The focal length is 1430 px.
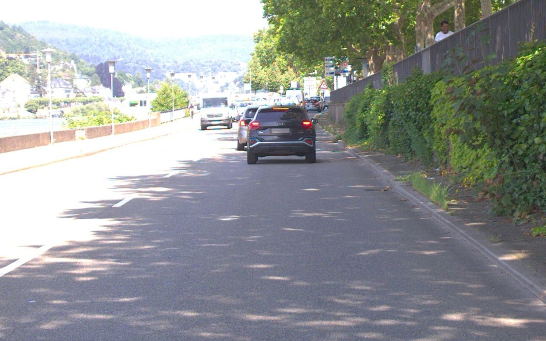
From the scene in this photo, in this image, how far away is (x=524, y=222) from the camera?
1603 centimetres

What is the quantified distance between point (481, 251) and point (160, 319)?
5.18 m

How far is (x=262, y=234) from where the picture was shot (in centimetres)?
1680

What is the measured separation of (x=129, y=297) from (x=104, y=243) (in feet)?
15.0

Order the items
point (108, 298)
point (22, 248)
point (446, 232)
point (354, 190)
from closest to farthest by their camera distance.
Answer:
point (108, 298) < point (22, 248) < point (446, 232) < point (354, 190)

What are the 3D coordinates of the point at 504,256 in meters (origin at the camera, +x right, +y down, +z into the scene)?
(2.16, 0.80, 13.34)

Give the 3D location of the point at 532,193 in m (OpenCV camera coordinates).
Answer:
(2.90, 0.26, 15.94)

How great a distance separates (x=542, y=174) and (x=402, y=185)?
11447 millimetres

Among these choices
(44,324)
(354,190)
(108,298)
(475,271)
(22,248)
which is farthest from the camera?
(354,190)

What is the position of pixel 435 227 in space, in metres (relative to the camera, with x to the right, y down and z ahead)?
(1.99, 0.69, 17.53)

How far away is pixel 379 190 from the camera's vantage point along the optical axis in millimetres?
25394

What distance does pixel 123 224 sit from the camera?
18406 mm

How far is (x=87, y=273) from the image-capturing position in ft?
42.4

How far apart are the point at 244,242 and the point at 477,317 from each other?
599 cm

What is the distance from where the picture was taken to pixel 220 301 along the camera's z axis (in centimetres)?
1102

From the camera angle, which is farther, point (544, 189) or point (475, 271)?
point (544, 189)

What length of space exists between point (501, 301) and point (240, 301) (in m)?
2.00

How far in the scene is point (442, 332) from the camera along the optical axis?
9.59m

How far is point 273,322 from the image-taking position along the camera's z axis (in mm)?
9961

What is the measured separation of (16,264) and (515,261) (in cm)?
470

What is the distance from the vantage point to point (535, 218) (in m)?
16.1

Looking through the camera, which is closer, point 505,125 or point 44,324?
point 44,324

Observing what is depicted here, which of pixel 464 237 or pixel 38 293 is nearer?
pixel 38 293
